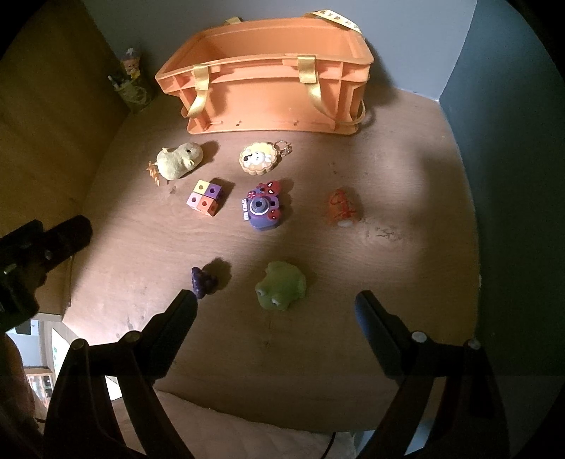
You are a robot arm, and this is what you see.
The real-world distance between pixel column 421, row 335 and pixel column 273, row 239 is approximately 218mm.
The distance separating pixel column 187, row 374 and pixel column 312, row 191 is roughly 304mm.
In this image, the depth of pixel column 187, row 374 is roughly 228mm.
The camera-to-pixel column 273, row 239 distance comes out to 272mm.
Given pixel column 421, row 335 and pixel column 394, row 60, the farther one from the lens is pixel column 394, row 60.
